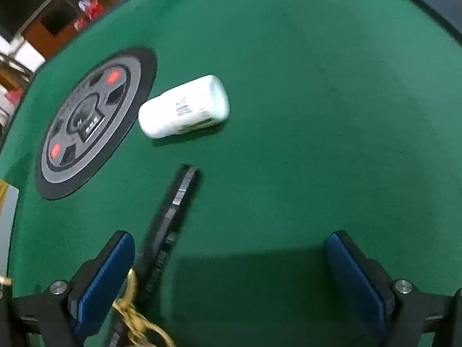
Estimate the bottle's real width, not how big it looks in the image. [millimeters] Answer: roughly 31 millimeters
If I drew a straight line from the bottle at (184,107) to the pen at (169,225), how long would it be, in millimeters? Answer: roughly 72 millimeters
